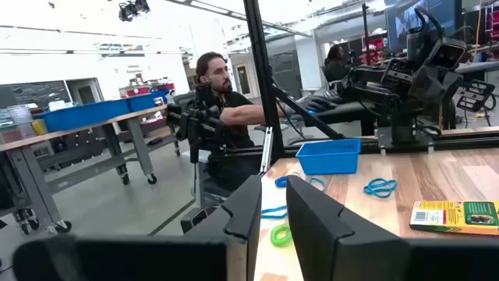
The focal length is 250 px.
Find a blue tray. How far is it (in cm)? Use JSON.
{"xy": [326, 157], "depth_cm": 62.0}
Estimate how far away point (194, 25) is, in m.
4.570
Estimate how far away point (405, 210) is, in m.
0.432
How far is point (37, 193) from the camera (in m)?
2.445
